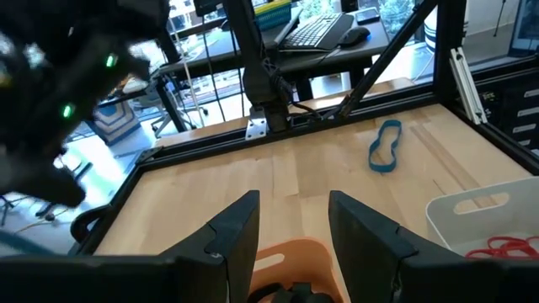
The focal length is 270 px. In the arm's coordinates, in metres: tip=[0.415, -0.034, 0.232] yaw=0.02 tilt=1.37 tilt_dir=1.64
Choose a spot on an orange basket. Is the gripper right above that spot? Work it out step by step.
Orange basket: at (304, 265)
Where the gripper would land: below the image
Gap right in the image ≈ -0.025 m
Gap up in the image ≈ 0.109 m
Image right, in the arm's axes = (cos(yaw), sin(yaw)) = (cos(0.02), sin(0.02)) = (1.000, 0.020)
Image up, in the arm's axes = (-sin(yaw), cos(yaw)) = (-0.020, 1.000)
Move = gap right * image right + gap up * image up = -0.025 * (1.000, 0.020) + 0.109 * (-0.020, 1.000) = (-0.027, 0.108) m
Target = tip + move = (0.415, -0.034) + (-0.027, 0.108) = (0.388, 0.074) m
Length of the move = sqrt((-0.027)^2 + 0.108^2) = 0.111 m
Lined up (within 0.02 m)? 0.111 >= 0.02, so no
